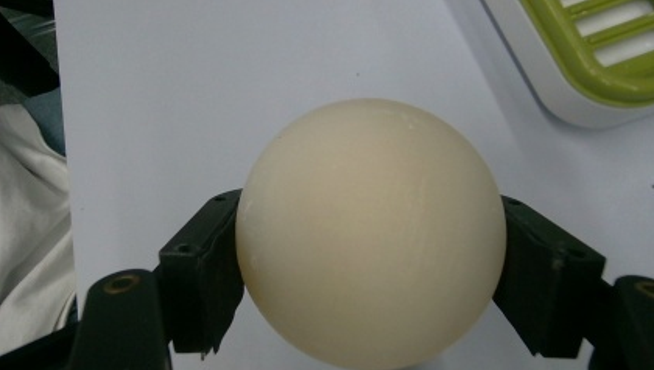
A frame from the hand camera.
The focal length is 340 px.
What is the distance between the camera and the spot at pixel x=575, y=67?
Approx. 12.4 cm.
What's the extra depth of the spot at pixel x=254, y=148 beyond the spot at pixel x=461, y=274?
Approx. 9.8 cm.
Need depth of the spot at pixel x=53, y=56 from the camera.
Approx. 98.6 cm.
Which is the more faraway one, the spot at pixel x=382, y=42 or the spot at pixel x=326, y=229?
The spot at pixel x=382, y=42.
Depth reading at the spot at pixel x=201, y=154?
Approx. 17.4 cm.
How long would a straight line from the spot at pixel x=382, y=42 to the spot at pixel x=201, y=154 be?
Approx. 11.1 cm.
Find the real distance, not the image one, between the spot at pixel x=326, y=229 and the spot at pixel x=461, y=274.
Approx. 3.1 cm.
